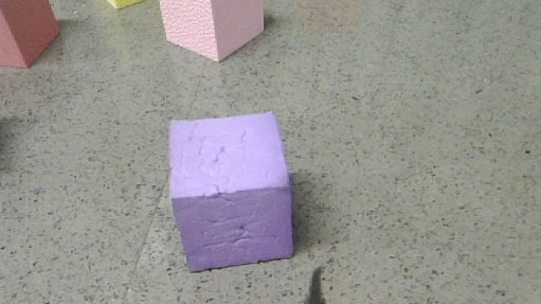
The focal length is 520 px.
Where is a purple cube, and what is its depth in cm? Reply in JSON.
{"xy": [230, 183], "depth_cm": 25.5}
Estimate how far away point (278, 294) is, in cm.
28.0
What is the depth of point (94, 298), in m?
0.281
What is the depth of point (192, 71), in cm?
42.7
